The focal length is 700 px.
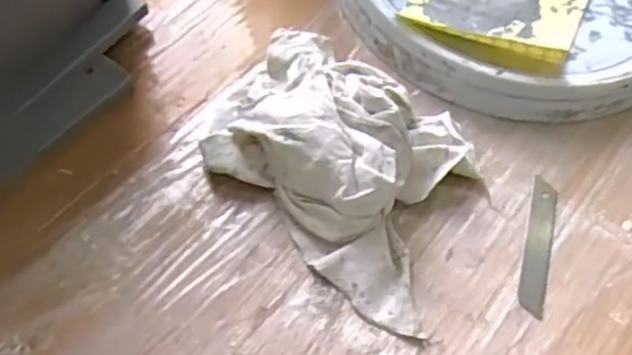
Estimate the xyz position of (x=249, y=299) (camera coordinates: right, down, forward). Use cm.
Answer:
(-4.2, 7.6, 43.5)

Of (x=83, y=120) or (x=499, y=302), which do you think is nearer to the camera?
(x=499, y=302)

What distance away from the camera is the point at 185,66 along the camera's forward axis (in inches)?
20.59

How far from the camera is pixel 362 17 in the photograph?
539 millimetres

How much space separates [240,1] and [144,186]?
0.180 metres

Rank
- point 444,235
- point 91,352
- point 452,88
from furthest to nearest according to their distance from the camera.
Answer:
point 452,88 → point 444,235 → point 91,352

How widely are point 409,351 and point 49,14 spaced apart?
12.51 inches

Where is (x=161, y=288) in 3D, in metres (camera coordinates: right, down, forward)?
(-0.096, 0.069, 0.432)

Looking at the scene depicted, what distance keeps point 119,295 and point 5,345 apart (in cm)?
7.0

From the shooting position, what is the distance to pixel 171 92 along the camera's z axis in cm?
51.1

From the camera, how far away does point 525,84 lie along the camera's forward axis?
49.0 cm

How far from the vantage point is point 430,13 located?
541mm

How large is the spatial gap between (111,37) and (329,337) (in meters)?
0.278

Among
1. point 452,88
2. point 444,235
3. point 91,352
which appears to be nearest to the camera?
point 91,352

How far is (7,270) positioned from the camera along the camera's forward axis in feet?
1.423

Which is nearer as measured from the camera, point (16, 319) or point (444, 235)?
point (16, 319)

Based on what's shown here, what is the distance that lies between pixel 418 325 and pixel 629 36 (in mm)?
292

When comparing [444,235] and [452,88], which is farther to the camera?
[452,88]

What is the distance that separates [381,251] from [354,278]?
0.082ft

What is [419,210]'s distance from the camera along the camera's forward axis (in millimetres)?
471

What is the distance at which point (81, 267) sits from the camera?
0.440m

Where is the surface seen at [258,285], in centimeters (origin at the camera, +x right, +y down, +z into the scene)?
(-3.6, 6.8, 44.0)

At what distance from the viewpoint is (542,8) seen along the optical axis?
550mm
